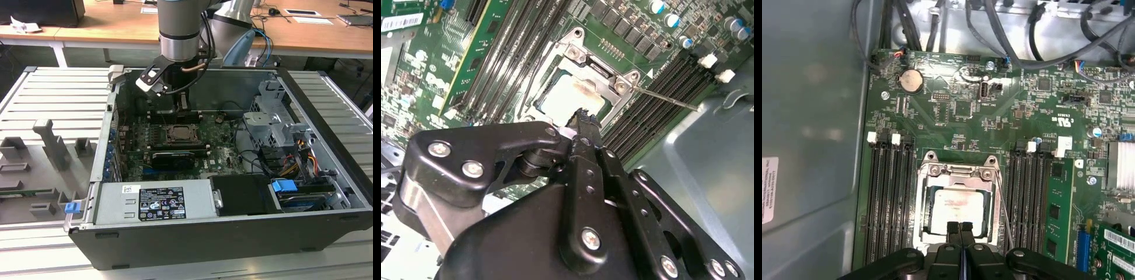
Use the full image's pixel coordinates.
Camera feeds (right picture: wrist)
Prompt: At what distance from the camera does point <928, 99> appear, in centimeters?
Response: 21.3 cm.

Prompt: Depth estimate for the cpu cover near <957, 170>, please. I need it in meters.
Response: 0.204 m.

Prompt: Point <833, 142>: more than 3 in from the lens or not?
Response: Yes.

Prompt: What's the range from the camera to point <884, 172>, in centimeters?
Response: 20.6 cm.

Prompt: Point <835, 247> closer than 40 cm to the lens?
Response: Yes.

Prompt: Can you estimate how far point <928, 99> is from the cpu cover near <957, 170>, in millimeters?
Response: 69 mm.

